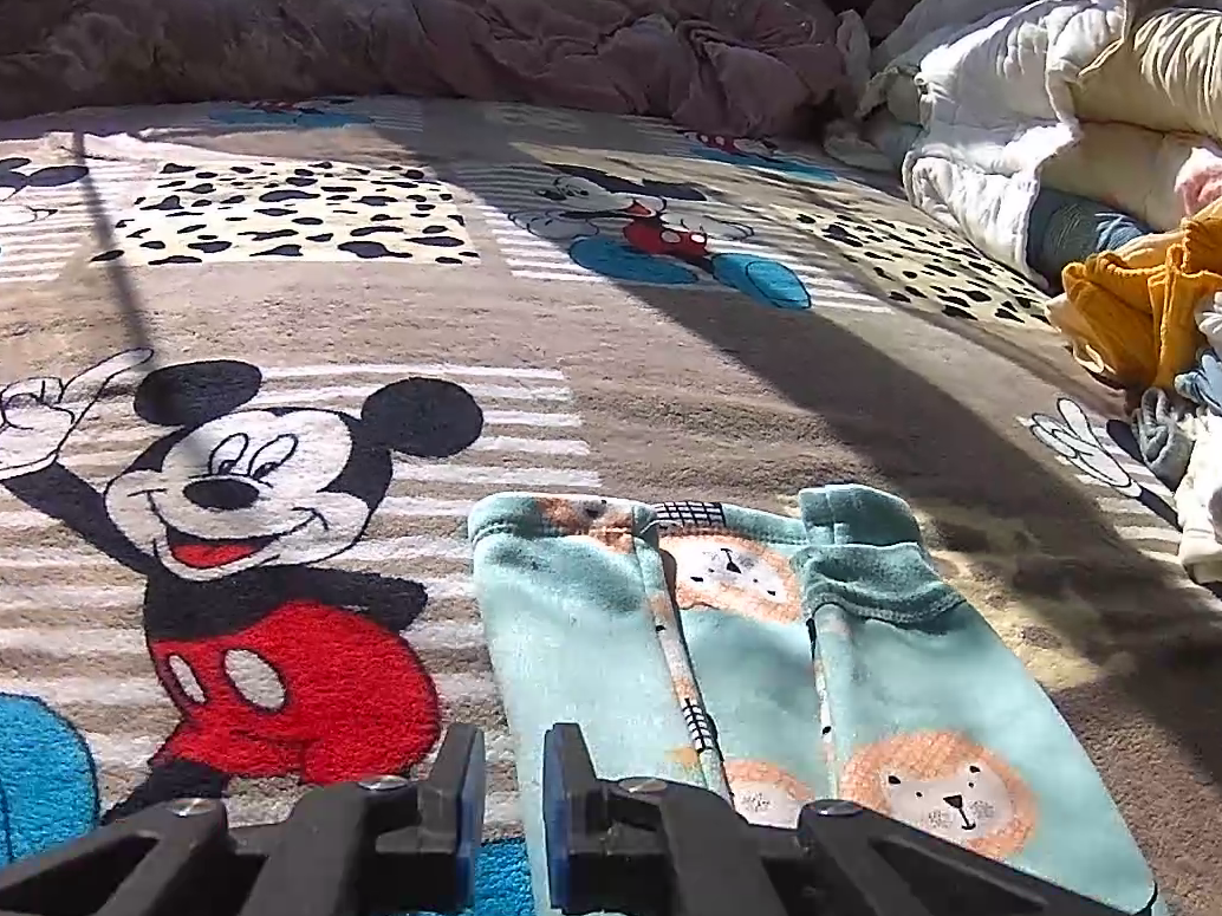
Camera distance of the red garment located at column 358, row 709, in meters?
0.251 m
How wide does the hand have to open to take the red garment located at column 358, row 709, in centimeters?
8.0 cm
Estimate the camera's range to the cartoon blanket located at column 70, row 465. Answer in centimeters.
33.4 cm
